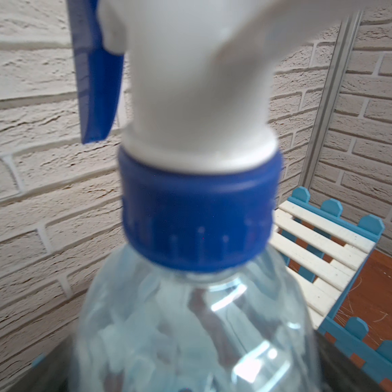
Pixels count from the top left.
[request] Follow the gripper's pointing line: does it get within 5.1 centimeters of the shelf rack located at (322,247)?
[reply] no
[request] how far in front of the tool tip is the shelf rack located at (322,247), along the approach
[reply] roughly 11.4 centimeters
